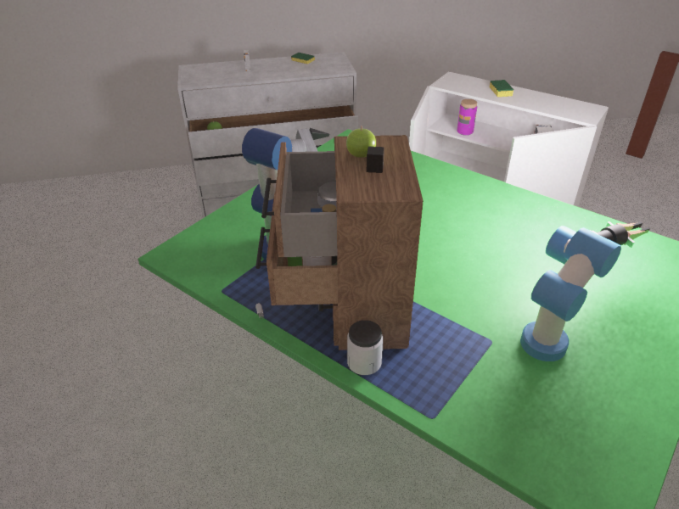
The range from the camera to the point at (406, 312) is 1.3 metres.
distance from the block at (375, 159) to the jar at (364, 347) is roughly 0.4 metres
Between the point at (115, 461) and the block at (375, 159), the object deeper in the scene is the point at (115, 461).
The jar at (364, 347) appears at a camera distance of 1.3 metres.
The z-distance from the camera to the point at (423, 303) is 1.6 metres.
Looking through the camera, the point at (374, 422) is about 2.3 metres away.
